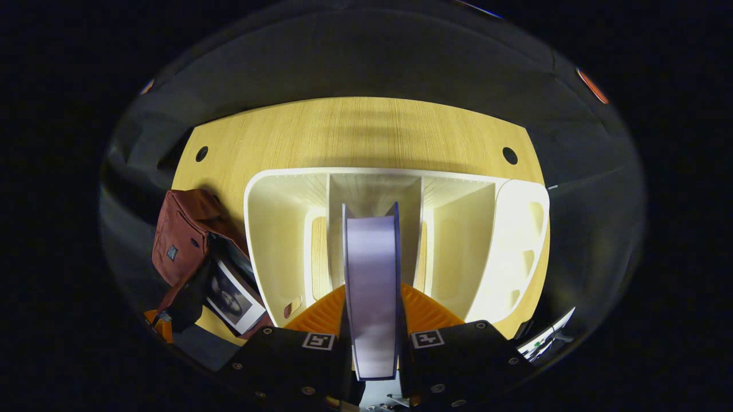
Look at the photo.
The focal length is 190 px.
From the viewpoint of this photo, the spot at pixel (238, 146) is 367 millimetres away.
The spot at pixel (346, 178) sits 159 millimetres from the camera.
Between the spot at pixel (346, 178) and the spot at pixel (380, 190), the distance is 53 millimetres.
Of the spot at pixel (328, 115) and the spot at pixel (424, 76), the shallower in depth is the spot at pixel (424, 76).
Between the spot at pixel (380, 190) and the spot at pixel (434, 294), the nearer to the camera turns out to be the spot at pixel (380, 190).
